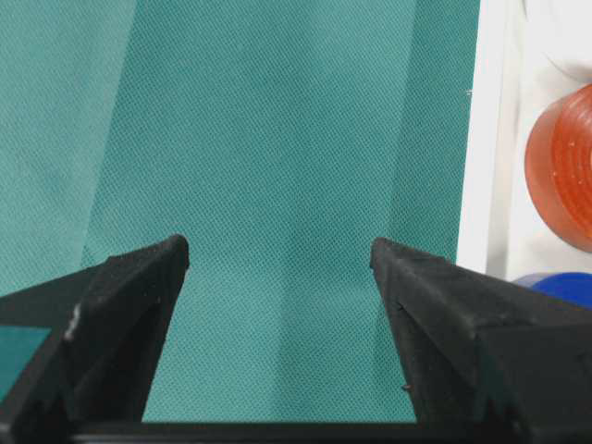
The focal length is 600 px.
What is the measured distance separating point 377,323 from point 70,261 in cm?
12.1

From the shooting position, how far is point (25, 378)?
3.10 inches

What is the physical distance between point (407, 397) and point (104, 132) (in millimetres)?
159

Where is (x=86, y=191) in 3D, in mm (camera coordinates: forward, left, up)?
(226, 78, 15)

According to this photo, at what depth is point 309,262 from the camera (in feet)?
0.79

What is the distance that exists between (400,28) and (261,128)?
0.08 m

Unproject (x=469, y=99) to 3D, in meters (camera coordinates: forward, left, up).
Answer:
(0.263, -0.077, 0.058)

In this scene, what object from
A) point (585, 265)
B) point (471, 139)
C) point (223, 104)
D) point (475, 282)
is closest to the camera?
point (475, 282)

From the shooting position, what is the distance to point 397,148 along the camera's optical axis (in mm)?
254

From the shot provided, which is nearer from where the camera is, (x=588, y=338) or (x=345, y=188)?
(x=588, y=338)

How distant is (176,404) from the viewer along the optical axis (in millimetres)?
224

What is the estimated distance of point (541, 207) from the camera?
0.26 m

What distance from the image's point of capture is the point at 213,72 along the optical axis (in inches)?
9.50

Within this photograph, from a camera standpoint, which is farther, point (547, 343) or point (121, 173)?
point (121, 173)

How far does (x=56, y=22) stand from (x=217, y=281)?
0.12 m

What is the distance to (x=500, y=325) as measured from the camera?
9.0 centimetres

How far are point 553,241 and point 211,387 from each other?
158 mm

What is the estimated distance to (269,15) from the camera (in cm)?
24.9

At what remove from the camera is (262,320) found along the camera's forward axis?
0.23 m

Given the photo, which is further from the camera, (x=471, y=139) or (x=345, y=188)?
(x=345, y=188)

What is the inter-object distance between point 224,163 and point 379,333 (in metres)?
0.09

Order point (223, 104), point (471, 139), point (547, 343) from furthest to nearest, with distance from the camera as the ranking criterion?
point (223, 104), point (471, 139), point (547, 343)

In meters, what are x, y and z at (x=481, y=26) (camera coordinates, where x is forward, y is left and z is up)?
(0.222, -0.070, 0.076)
